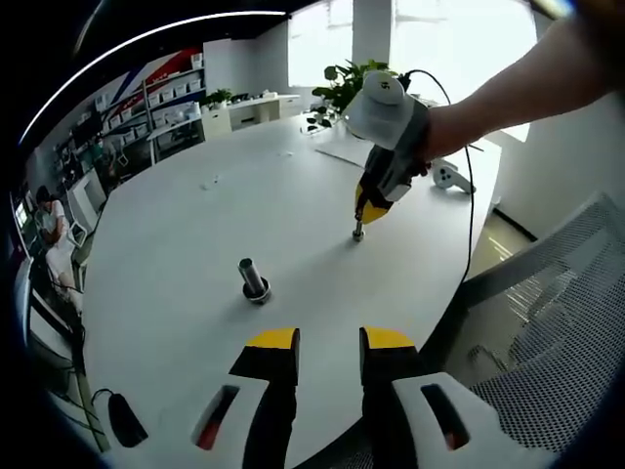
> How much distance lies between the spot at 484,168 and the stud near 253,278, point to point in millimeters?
955 mm
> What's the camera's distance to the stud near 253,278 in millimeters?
227 mm
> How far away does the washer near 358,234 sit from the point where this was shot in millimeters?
330 mm
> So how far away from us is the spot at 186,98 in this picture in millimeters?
3347 mm
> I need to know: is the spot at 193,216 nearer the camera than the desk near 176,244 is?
no
